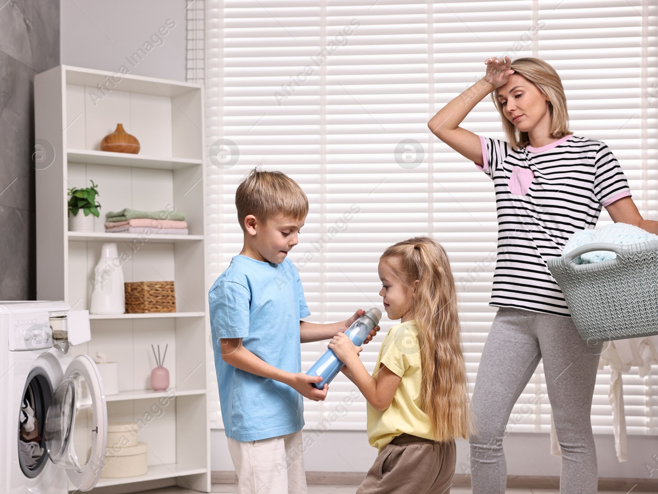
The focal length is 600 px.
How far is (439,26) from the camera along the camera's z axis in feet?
9.53

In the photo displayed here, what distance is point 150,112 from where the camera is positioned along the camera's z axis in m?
2.92

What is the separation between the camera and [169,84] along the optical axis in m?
2.74

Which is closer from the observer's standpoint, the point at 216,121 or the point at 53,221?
the point at 53,221

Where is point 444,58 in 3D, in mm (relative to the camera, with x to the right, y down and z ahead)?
(550, -901, 2888)

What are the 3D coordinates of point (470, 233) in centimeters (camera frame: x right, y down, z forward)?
(66, -6, 284)

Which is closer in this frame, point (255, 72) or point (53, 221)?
point (53, 221)

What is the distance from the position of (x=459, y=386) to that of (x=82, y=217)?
182cm

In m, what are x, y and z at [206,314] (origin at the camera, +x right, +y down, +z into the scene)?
(-0.56, 0.31, 2.74)

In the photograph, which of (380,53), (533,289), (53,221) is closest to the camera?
(533,289)

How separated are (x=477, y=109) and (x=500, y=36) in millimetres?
365

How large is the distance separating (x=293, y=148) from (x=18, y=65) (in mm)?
1246

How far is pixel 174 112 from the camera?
9.69 ft

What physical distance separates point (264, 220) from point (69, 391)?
931 millimetres

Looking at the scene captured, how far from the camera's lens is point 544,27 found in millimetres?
2831

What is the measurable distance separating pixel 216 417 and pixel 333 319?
72cm

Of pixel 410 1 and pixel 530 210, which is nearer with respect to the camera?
pixel 530 210

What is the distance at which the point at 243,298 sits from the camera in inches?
50.9

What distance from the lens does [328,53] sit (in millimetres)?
2920

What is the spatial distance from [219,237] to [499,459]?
5.83 feet

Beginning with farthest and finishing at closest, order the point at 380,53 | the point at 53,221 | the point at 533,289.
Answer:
1. the point at 380,53
2. the point at 53,221
3. the point at 533,289

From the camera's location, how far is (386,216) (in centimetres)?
286

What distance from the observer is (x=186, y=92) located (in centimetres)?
286
